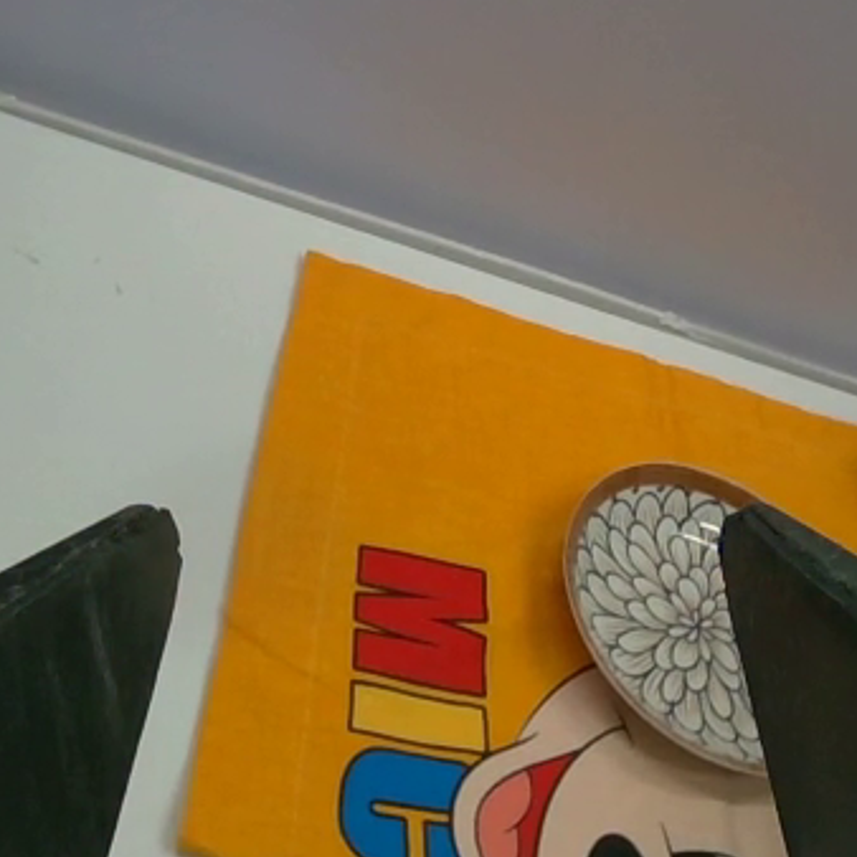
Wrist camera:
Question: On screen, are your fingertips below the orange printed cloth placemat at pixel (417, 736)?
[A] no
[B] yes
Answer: A

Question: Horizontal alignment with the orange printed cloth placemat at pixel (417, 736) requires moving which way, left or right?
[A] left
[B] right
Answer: A

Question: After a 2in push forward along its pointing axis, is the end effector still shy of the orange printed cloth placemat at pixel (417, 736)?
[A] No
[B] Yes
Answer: B

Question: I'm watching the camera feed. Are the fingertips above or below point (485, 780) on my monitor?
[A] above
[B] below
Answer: A

